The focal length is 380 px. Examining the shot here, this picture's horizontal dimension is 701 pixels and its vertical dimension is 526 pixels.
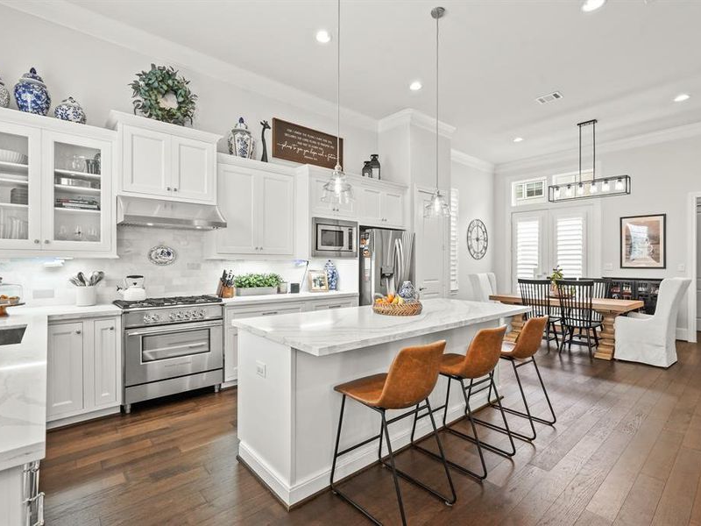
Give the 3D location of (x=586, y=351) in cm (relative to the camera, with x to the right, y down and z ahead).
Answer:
(339, 128, 551)

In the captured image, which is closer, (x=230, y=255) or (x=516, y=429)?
(x=516, y=429)

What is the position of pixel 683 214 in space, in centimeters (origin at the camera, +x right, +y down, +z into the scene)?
(526, -77, 610)

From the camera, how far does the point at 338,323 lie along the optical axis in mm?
2479

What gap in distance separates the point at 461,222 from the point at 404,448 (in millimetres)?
5529

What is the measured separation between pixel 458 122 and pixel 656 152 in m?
3.46

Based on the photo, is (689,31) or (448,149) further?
(448,149)

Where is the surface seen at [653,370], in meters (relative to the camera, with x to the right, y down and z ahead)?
(3.58, 1.27, 4.55)

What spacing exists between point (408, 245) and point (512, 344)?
228 centimetres

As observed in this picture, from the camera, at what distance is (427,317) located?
272 cm

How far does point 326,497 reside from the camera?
2107 millimetres

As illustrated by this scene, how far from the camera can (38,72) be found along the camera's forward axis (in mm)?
3141

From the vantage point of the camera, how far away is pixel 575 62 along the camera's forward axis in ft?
13.5

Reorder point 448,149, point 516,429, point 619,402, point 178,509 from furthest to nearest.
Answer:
point 448,149 > point 619,402 > point 516,429 > point 178,509

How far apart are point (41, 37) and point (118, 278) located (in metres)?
2.14

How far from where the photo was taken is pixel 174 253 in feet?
12.7

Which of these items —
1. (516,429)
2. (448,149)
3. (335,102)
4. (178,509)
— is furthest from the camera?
(448,149)

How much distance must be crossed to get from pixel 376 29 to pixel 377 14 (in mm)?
217

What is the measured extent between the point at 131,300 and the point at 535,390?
3.97m

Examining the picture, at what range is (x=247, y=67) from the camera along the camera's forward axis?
13.8ft

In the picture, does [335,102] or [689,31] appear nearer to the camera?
[689,31]

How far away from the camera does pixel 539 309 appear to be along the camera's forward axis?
556 cm

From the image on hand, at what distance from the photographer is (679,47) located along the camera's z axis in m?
3.84
